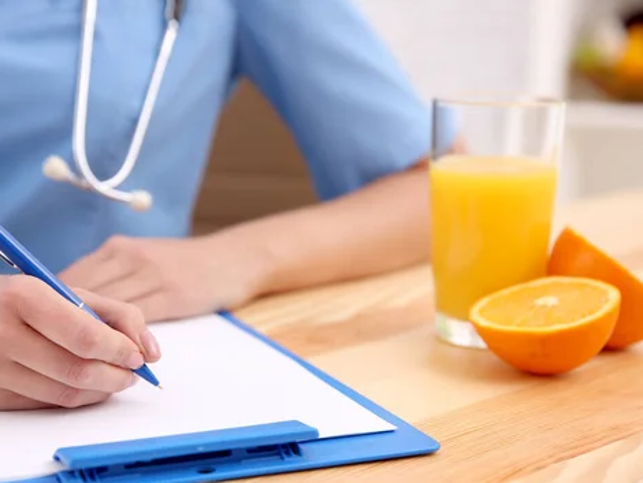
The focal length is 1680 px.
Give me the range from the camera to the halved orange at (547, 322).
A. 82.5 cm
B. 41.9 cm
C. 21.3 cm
A.
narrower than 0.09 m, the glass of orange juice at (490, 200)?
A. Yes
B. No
A.
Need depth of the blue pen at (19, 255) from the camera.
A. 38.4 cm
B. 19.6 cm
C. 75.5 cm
C.
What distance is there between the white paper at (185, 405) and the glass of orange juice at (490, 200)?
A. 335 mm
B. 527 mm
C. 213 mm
C.
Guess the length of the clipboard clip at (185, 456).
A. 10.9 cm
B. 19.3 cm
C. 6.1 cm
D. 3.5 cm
A.
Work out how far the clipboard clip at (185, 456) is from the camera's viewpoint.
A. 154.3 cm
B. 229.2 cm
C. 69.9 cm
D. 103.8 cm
C.
